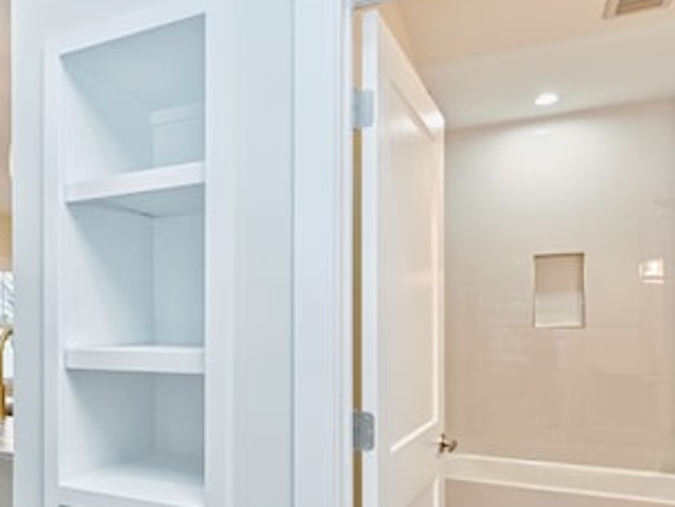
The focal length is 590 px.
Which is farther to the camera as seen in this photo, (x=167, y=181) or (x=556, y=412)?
(x=556, y=412)

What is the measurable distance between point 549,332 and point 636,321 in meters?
0.45

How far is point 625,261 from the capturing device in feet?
13.1

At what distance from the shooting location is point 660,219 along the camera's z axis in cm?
398

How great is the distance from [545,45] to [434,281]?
162cm

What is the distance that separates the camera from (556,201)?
415 centimetres

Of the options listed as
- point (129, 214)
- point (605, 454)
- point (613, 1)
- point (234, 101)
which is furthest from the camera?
point (605, 454)

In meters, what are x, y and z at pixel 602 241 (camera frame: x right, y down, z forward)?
(1.55, -0.03, 4.05)

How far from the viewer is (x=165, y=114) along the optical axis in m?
1.70

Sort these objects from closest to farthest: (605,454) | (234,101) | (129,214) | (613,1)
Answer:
(234,101) < (129,214) < (613,1) < (605,454)

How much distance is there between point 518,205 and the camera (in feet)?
13.8

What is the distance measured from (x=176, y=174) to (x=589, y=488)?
3.36 m

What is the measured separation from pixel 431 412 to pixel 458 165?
2.76m

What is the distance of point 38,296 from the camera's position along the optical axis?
55.8 inches

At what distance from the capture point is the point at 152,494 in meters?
1.26

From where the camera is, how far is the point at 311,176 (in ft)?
4.05

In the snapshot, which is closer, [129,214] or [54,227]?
[54,227]

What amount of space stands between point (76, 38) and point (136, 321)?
2.42ft

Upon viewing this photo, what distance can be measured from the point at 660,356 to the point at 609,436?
0.54 m

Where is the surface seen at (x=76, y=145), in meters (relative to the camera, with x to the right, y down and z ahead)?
(-0.67, -0.27, 1.45)

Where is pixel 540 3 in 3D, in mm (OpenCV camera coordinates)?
(746, -948, 2689)

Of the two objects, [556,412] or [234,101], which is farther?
[556,412]

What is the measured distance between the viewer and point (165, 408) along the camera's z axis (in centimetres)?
166
